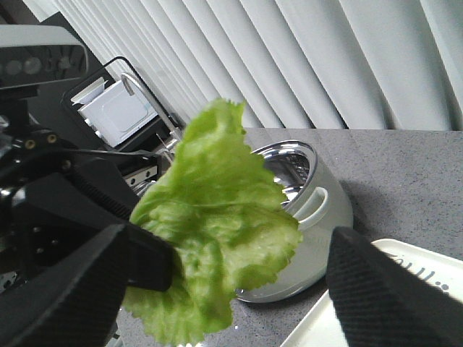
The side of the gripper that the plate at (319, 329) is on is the right.
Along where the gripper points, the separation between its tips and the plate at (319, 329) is 234 mm.
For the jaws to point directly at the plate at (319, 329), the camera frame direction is down.
